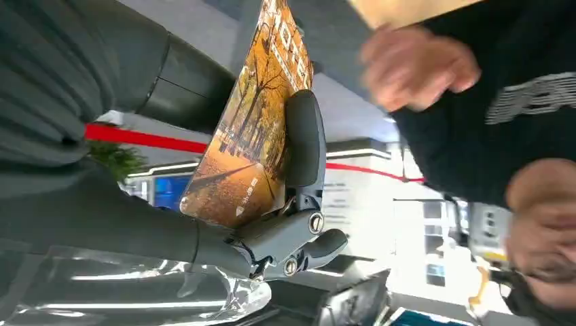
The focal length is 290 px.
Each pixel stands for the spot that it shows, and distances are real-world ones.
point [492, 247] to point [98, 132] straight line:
1.88 m
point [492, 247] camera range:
1.51 m
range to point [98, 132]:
1.04 m
